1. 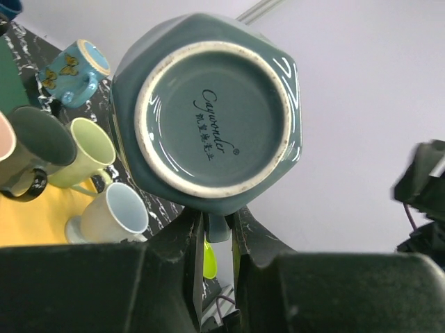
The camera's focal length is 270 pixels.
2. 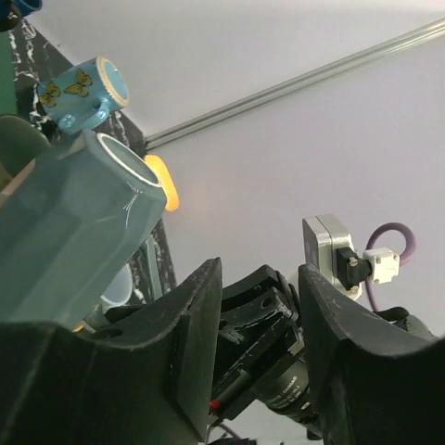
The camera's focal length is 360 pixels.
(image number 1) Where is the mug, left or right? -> left
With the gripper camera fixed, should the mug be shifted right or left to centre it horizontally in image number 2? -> right
